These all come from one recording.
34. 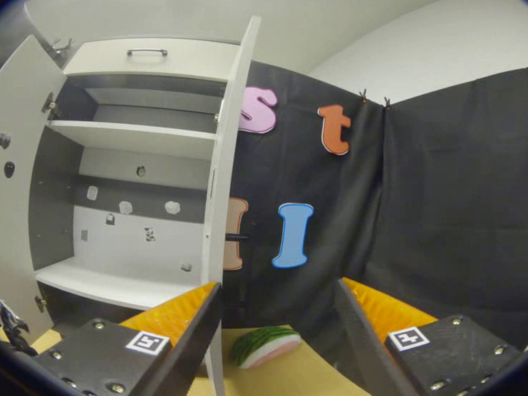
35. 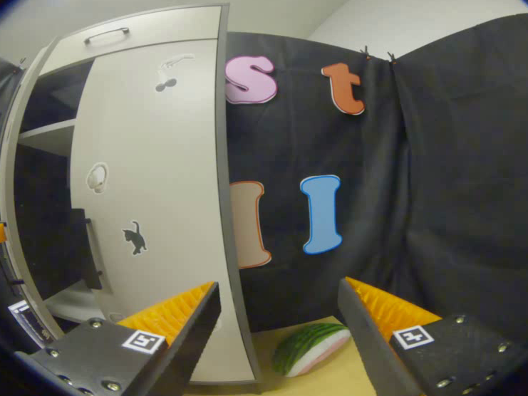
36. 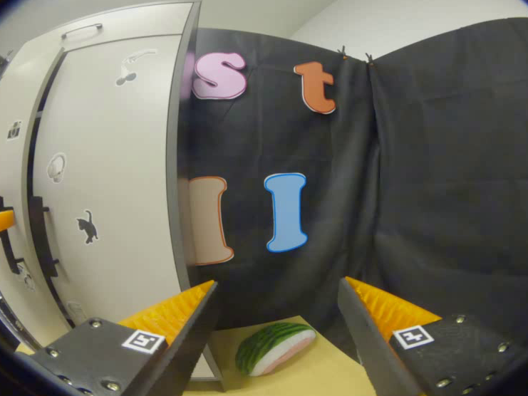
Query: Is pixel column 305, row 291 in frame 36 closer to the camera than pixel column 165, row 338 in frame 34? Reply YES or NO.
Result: NO
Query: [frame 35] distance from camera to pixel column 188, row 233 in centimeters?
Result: 32.3
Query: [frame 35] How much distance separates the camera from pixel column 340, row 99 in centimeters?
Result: 79.7
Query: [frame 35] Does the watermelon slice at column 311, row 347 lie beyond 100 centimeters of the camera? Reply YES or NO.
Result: NO
